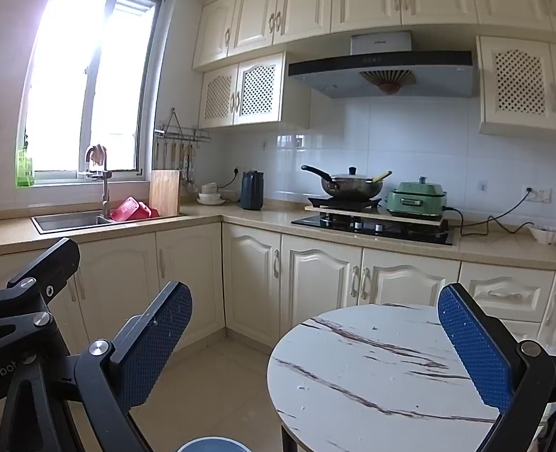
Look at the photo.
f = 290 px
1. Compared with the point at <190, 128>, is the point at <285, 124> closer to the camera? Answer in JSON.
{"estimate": true}
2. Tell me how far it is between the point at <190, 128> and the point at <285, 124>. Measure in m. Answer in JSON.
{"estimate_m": 0.72}
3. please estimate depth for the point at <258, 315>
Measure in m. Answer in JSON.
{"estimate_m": 1.58}
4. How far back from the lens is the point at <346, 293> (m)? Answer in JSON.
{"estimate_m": 1.24}
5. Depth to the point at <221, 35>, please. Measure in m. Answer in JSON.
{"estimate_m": 1.67}
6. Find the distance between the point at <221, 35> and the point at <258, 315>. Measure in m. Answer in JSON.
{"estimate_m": 1.78}
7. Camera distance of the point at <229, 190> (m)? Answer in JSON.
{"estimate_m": 2.18}
